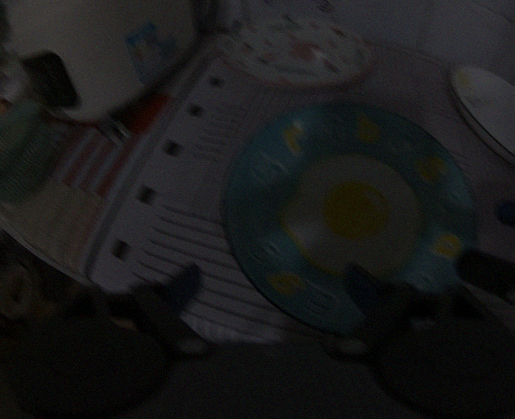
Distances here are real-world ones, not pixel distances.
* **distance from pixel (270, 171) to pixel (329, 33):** 26.9 centimetres
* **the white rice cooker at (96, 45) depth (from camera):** 20.3 centimetres
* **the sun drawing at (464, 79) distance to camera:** 26.4 centimetres
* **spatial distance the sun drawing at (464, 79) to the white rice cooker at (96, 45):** 45.9 centimetres
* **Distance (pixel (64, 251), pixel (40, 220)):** 7.2 centimetres
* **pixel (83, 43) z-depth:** 19.2 centimetres
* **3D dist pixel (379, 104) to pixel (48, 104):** 42.2 centimetres
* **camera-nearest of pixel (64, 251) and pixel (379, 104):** Pixel (64, 251)
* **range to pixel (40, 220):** 24.5 centimetres
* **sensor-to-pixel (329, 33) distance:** 32.9 centimetres
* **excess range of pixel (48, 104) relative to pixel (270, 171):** 4.1 centimetres
